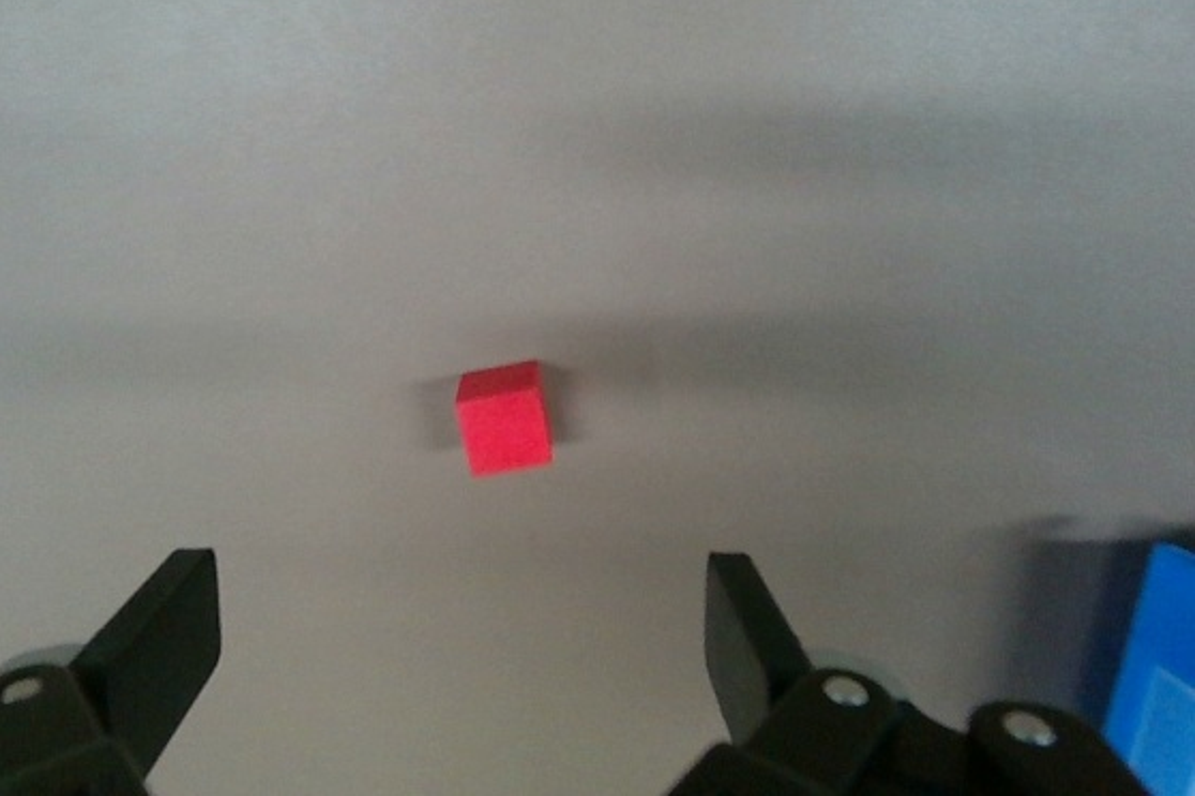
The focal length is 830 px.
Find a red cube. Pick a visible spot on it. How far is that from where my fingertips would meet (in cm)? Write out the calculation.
Where the fingertips would meet: at (464, 605), depth ≈ 16.4 cm
Red cube: at (502, 411), depth ≈ 32.7 cm
Ahead = object depth − fingertip depth = 32.7 − 16.4 = 16.3 cm
Right of the fingertips ≈ 0.5 cm
Down from the fingertips ≈ -1.5 cm
Total distance = √(ahead² + right² + down²) = √(16.3² + 0.5² + (-1.5)²) = 16.4 cm
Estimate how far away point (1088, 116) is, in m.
0.308
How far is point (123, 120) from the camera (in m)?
0.323
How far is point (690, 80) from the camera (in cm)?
31.0
